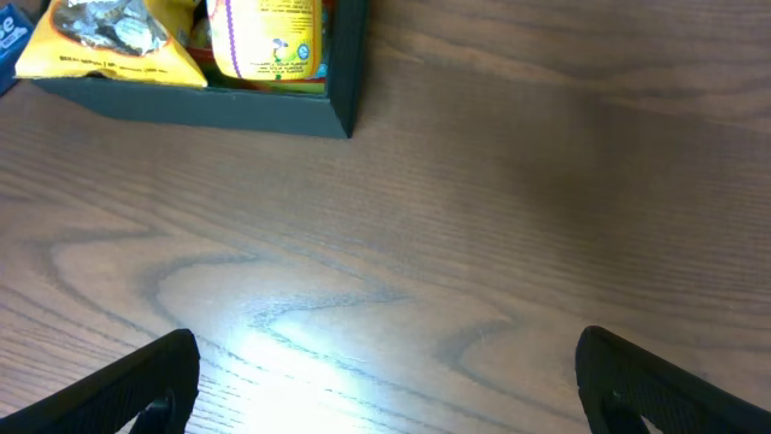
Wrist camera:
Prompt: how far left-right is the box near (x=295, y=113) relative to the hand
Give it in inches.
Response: Left by 2.3 inches.

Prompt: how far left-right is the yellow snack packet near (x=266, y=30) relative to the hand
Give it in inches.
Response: Left by 2.4 inches.

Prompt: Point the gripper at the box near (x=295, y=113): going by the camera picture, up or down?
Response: Up.

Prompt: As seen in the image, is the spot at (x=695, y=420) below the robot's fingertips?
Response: Yes.

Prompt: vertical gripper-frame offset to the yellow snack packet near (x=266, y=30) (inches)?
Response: Up by 2.9 inches.

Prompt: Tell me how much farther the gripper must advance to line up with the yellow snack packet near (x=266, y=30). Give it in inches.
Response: Approx. 6.1 inches.

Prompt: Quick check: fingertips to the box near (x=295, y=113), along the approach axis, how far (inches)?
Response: Approx. 7.4 inches.

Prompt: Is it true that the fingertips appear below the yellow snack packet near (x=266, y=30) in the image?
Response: Yes.

